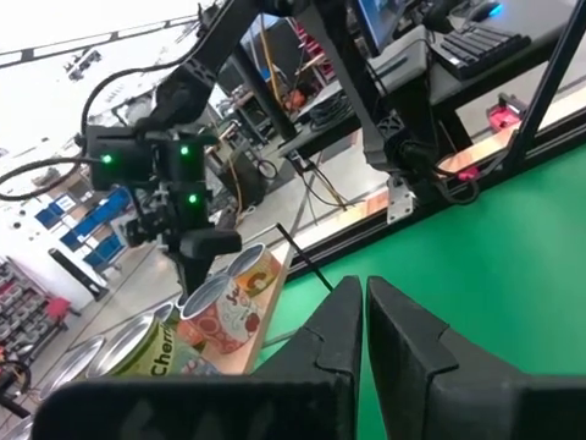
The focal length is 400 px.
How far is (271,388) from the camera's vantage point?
0.114 ft

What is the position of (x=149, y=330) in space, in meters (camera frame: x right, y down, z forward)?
(-0.114, 0.088, 0.325)

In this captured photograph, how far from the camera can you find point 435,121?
3.126ft

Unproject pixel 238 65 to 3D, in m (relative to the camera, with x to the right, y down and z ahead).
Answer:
(-0.145, -0.419, 1.092)

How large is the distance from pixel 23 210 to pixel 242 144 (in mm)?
2780

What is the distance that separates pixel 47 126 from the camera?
5.092 meters

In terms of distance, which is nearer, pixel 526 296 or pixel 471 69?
pixel 526 296

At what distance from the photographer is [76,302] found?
5.303 metres

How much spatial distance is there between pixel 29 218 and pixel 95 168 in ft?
18.249

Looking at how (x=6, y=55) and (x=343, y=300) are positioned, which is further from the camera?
(x=6, y=55)

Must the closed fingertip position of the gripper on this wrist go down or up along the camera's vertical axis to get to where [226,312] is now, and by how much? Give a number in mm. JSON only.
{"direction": "down", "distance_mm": 72}

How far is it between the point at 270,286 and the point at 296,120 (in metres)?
0.808

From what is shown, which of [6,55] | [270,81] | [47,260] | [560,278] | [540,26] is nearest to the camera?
[560,278]

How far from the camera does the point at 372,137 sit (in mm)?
604

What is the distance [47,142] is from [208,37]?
18.268ft

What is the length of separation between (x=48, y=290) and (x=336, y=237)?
545.5 centimetres

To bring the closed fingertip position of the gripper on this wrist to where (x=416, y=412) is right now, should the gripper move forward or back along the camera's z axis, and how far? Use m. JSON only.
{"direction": "back", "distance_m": 0.047}

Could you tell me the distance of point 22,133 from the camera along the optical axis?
5.052 m

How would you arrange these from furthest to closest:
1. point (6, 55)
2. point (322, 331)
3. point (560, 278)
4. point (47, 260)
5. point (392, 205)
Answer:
point (47, 260)
point (6, 55)
point (392, 205)
point (560, 278)
point (322, 331)

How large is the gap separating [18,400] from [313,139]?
3.322 meters

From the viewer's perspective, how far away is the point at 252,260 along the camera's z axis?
0.486m

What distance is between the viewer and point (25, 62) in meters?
3.598

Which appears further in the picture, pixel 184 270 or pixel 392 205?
pixel 392 205

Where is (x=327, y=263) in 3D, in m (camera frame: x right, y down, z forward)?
(0.068, 0.084, 0.760)

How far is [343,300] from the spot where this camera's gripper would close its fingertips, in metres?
0.023

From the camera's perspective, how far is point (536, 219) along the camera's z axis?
488 millimetres

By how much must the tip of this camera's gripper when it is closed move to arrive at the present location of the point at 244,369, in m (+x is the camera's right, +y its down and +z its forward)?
(-0.065, 0.122, 0.270)
